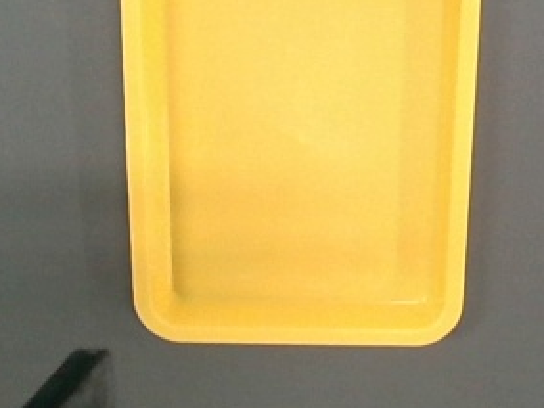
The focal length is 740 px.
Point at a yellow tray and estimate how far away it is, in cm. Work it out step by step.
Position in the image: (299, 131)
Endpoints: (125, 131), (471, 135)
Apparent span = sqrt((471 - 125)^2 + (135 - 131)^2) = 346 px
Real span: about 26.7 cm
Depth = focal length * real span / apparent span = 740 * 26.7 / 346 = 57.1 cm
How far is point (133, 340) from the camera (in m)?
0.64
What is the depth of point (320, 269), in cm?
62.3
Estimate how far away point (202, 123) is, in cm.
59.4
